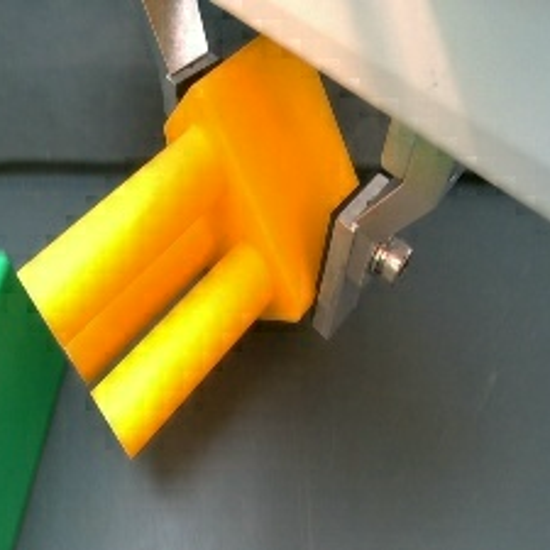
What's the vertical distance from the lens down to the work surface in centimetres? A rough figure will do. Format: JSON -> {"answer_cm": 14}
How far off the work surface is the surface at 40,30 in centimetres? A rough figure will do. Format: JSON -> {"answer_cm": 5}
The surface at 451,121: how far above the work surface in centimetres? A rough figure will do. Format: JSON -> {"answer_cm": 10}
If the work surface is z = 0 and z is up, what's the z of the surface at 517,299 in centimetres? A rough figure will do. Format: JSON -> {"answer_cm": 0}
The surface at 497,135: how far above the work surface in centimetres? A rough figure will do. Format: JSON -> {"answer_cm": 10}
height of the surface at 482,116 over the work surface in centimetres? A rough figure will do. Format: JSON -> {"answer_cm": 10}
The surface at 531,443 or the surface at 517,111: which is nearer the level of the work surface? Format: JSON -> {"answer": "surface at 531,443"}
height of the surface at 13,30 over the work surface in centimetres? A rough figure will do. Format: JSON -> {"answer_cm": 5}
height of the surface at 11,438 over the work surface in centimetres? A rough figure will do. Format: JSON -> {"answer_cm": 2}
